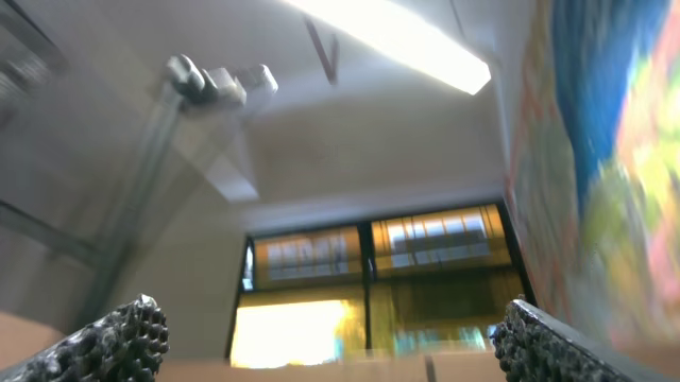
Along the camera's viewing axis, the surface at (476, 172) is 110.6 in out.
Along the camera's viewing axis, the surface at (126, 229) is 136.3 in out.
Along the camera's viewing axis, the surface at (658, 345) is 29.6 in out.
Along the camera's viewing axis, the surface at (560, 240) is 68.1 in out.
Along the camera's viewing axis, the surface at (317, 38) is 83.2 in out.
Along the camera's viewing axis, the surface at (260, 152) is 112.8 in out.
